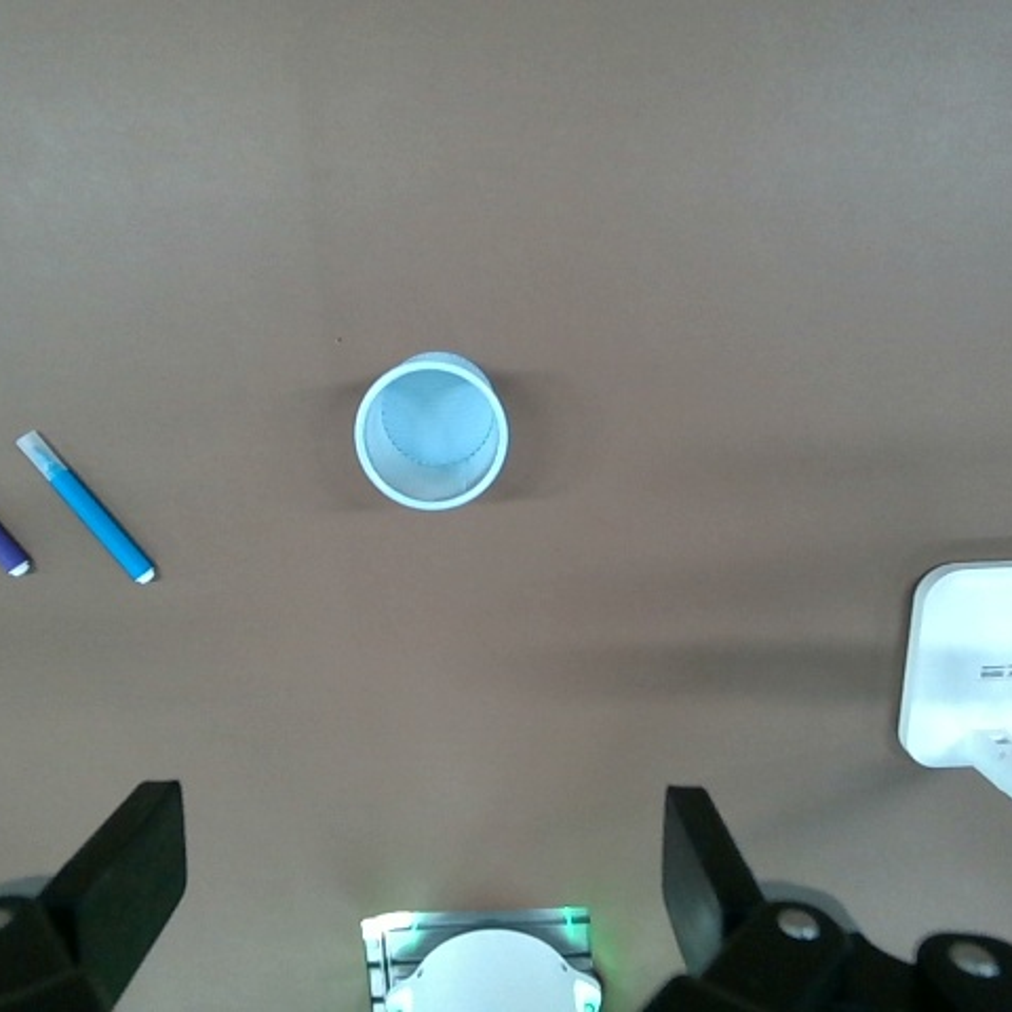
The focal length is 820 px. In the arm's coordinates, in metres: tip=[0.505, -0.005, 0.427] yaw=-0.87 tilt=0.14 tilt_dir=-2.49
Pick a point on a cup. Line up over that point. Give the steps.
Cup: at (433, 433)
Spot straight below the gripper: (470, 440)
Offset right in the picture ≈ -0.025 m
Offset up in the picture ≈ 0.006 m
Picture right, in the arm's axes = (cos(yaw), sin(yaw)) = (cos(-0.87), sin(-0.87)) = (0.645, -0.764)
Picture up, in the arm's axes = (-sin(yaw), cos(yaw)) = (0.764, 0.645)
Move = offset right × picture right + offset up × picture up = -0.025 × (0.645, -0.764) + 0.006 × (0.764, 0.645) = (-0.012, 0.023) m
Goal = tip + move = (0.505, -0.005) + (-0.012, 0.023) = (0.493, 0.018) m
Length of the move = √((-0.012)² + 0.023²) = 0.026 m
Lined up before moving (within 0.02 m)? 0.026 ≥ 0.02, so no
